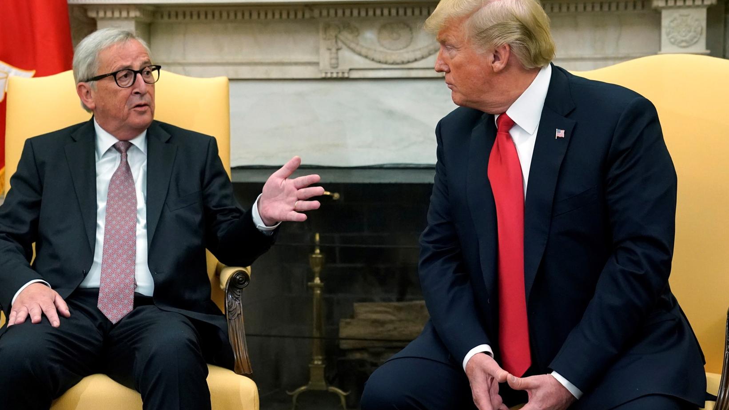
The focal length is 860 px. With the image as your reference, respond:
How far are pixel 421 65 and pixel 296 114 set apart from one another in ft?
1.87

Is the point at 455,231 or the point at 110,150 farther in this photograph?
the point at 110,150

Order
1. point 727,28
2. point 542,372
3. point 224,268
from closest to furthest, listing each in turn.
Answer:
1. point 542,372
2. point 224,268
3. point 727,28

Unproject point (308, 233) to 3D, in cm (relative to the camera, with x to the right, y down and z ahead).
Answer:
(-23, 12, 353)

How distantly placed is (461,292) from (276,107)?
1.98 metres

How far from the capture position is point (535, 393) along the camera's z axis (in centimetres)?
164

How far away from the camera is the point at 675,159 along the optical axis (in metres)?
2.18

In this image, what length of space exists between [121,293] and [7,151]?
0.70m

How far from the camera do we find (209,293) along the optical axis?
2256 mm

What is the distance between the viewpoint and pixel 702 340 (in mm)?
2135

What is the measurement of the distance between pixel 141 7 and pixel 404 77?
44.4 inches

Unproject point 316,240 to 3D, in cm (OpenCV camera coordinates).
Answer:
(-19, 14, 345)

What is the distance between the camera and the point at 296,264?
11.8 feet

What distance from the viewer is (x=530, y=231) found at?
5.82ft

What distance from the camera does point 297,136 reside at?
3.68 metres

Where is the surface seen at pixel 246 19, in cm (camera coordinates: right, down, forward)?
(-50, -78, 361)

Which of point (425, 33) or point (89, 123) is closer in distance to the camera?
point (89, 123)

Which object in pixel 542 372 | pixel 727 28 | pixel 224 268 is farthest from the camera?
pixel 727 28

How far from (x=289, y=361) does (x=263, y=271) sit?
1.29 ft

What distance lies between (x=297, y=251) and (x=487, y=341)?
73.7 inches

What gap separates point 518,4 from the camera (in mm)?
1799

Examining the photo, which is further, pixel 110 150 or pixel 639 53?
pixel 639 53

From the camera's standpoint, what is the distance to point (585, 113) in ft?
5.92
